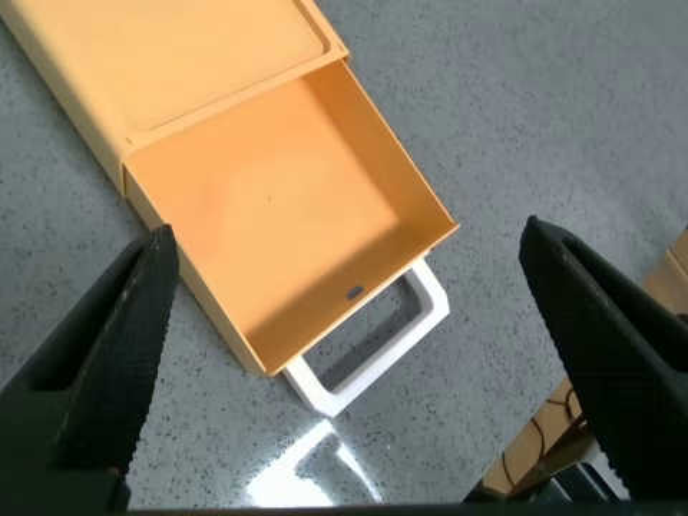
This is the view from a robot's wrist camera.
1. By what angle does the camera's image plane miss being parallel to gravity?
63 degrees.
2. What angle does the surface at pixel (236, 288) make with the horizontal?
1 degree.
